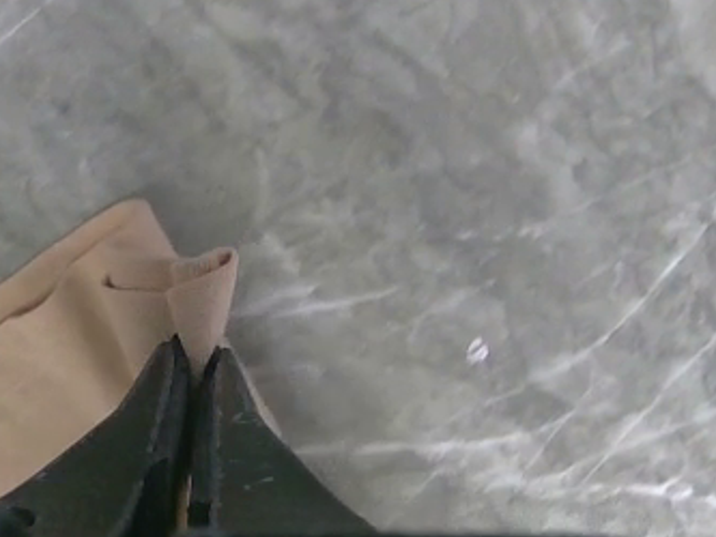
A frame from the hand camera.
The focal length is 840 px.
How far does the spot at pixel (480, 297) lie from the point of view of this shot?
23.2 cm
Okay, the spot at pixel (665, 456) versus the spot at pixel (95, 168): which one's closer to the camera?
The spot at pixel (95, 168)
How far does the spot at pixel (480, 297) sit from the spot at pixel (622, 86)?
6.4 cm
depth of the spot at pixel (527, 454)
26.0 cm
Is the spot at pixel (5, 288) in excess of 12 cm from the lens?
Yes
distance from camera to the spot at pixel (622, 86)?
22.3 cm
